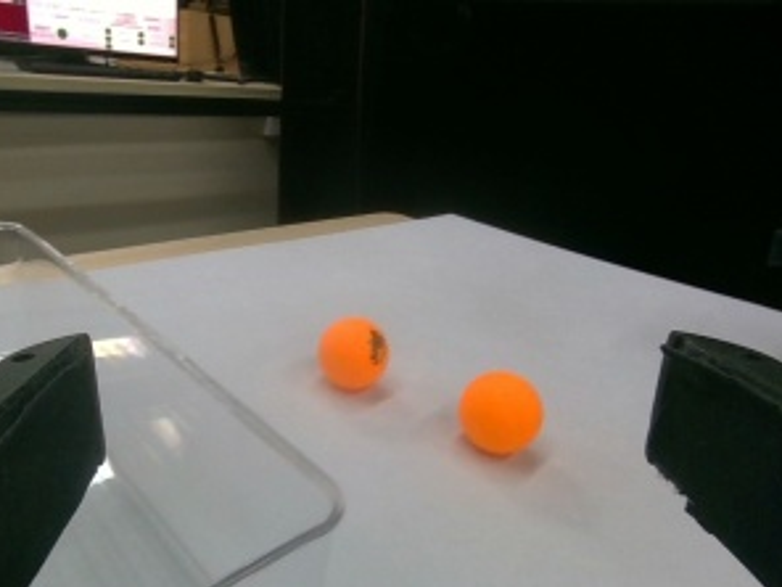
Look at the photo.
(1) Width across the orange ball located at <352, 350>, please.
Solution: about 3.7 centimetres
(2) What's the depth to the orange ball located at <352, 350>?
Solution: about 30.8 centimetres
